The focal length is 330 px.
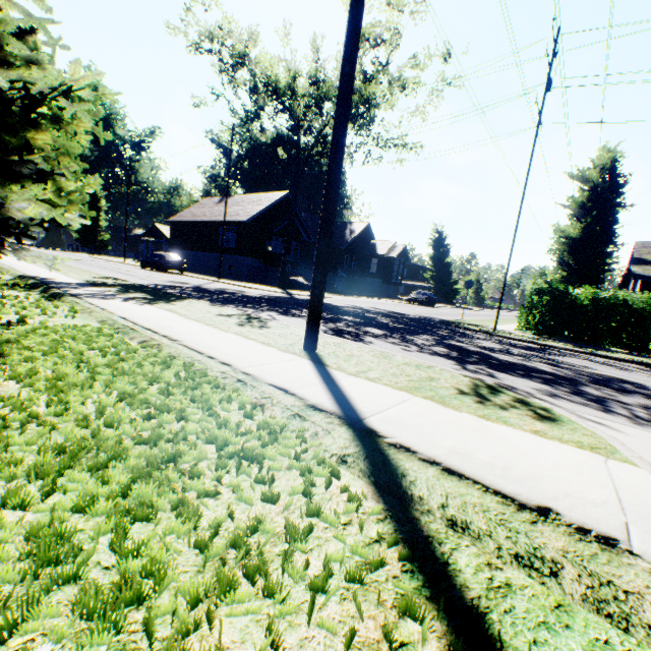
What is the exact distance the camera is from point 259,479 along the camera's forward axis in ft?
6.29

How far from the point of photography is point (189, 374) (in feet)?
11.7

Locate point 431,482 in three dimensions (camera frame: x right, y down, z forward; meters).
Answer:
(0.65, 0.97, 2.00)

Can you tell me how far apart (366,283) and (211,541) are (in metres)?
46.7

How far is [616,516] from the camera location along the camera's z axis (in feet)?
6.40

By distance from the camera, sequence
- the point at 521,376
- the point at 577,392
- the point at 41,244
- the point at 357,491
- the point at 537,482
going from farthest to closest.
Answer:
the point at 41,244, the point at 521,376, the point at 577,392, the point at 537,482, the point at 357,491

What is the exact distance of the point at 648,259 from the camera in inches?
1038

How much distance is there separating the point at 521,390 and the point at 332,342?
10.4ft

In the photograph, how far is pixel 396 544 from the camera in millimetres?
1599

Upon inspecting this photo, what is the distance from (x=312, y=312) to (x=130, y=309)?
161 inches

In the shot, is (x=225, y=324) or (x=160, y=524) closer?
(x=160, y=524)

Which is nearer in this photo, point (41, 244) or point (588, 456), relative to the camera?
point (588, 456)

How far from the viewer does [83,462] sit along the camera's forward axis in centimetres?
178

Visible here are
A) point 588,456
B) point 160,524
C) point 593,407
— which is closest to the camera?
point 160,524

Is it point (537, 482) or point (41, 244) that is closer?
point (537, 482)

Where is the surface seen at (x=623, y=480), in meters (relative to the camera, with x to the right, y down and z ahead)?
(2.17, 1.13, 2.38)

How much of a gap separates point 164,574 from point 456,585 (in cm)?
122

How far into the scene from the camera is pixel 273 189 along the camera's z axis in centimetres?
6462

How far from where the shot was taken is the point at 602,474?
2.43 m

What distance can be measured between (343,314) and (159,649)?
39.1ft

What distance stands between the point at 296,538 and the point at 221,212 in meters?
40.2

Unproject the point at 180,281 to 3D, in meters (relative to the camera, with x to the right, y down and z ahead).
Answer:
(-8.59, -2.62, 19.28)

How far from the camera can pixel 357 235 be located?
45250 millimetres
